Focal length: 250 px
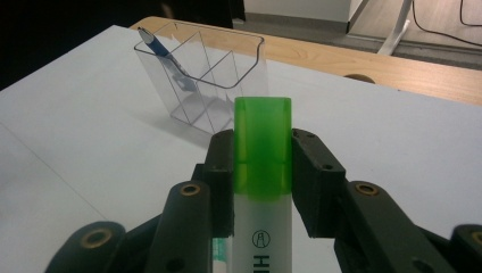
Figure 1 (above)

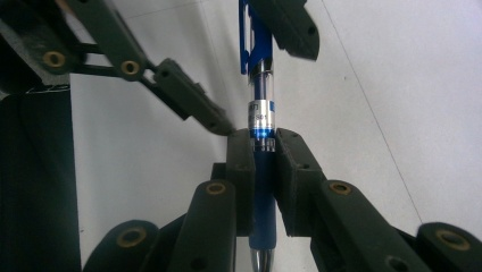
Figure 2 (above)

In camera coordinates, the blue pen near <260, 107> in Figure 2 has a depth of 8.9 centimetres.
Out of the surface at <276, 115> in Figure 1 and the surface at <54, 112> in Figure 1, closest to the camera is the surface at <276, 115> in Figure 1.
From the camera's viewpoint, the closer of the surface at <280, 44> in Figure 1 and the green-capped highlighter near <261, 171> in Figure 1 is the green-capped highlighter near <261, 171> in Figure 1.
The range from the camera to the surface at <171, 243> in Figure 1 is 5.2 centimetres.
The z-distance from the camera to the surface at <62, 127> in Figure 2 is 22.8 centimetres.
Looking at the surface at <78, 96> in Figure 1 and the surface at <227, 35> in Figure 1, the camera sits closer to the surface at <227, 35> in Figure 1.
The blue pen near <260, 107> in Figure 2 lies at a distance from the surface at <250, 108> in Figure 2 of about 0.4 centimetres.
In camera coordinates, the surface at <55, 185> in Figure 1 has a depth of 28.3 centimetres.
